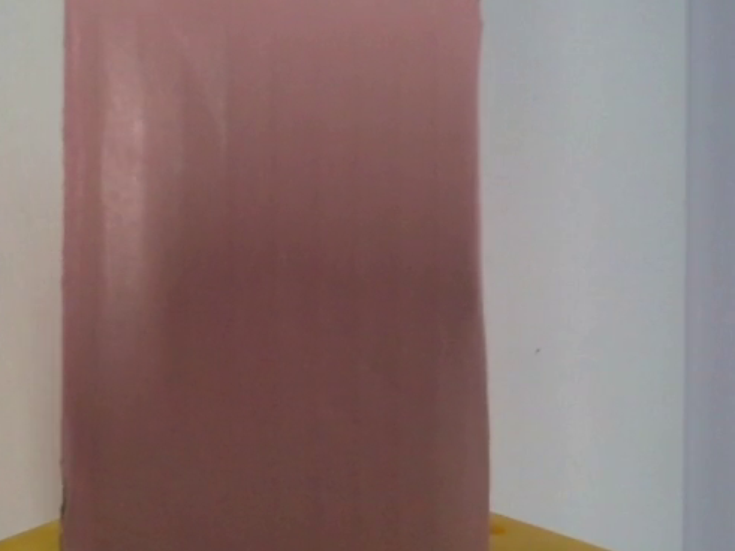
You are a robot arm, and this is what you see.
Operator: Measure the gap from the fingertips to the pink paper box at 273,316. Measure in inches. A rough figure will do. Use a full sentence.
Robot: The pink paper box at 273,316 is located 2 inches from the end effector's fingertips.
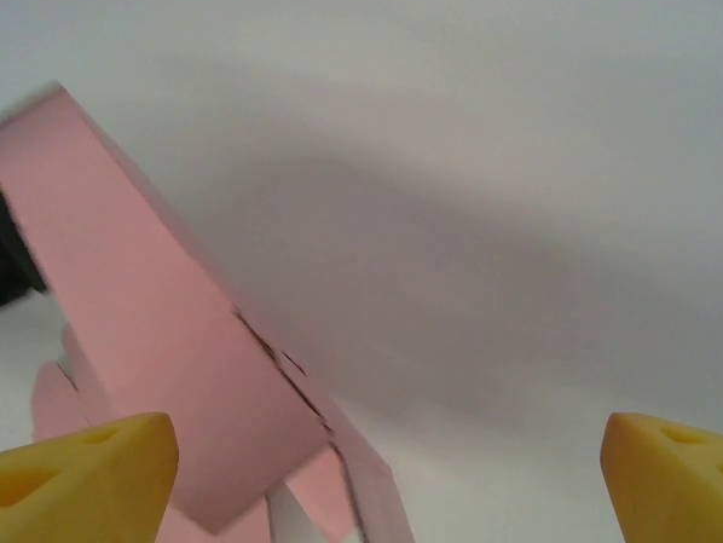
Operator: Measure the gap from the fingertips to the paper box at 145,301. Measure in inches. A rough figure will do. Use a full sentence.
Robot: The paper box at 145,301 is located 4 inches from the end effector's fingertips.
